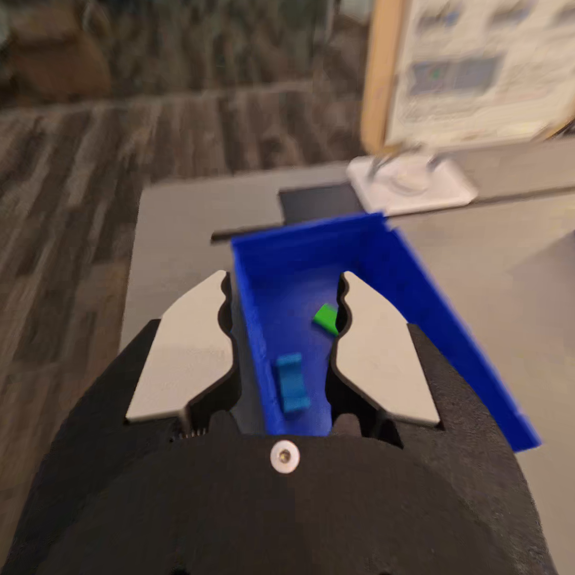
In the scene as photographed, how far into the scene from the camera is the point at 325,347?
33.6 cm

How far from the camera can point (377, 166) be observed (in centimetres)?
48.0

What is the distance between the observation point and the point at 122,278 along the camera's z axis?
1233 mm

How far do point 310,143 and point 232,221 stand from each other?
1.689 meters

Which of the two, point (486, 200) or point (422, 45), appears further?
point (486, 200)

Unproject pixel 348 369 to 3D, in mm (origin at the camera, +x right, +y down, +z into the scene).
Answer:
(18, 25, 73)

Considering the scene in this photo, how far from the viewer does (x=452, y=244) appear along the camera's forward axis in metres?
0.428

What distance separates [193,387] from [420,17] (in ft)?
1.357

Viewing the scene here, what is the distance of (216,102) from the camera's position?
7.006 ft

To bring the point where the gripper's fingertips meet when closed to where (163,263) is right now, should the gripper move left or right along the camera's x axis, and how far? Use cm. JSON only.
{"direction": "left", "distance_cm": 20.7}

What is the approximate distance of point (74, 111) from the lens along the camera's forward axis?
207.5 cm

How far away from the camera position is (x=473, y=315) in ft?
1.181

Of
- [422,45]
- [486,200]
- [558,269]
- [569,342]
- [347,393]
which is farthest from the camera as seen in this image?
[486,200]

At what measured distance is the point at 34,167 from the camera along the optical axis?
1.694 meters

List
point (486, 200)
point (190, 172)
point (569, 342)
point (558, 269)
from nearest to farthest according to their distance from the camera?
point (569, 342), point (558, 269), point (486, 200), point (190, 172)

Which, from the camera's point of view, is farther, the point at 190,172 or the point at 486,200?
the point at 190,172

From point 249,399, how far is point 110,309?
116.0 cm

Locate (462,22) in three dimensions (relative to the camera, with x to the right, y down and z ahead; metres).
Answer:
(0.196, -0.298, 0.271)

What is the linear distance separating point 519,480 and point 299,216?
0.444 meters

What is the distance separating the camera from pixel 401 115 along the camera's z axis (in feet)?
1.040

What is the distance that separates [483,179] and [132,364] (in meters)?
0.690

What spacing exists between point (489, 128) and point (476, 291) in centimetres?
23.6

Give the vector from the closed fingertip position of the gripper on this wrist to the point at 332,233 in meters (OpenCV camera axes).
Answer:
(0.063, -0.067, 0.189)

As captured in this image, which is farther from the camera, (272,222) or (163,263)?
(272,222)

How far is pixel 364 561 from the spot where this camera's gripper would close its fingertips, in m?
0.119

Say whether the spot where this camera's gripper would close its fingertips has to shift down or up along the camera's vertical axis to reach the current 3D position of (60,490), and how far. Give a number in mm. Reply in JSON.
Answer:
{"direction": "down", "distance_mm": 47}

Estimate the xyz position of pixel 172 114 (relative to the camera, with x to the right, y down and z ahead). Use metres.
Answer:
(-0.966, -1.458, 2.034)
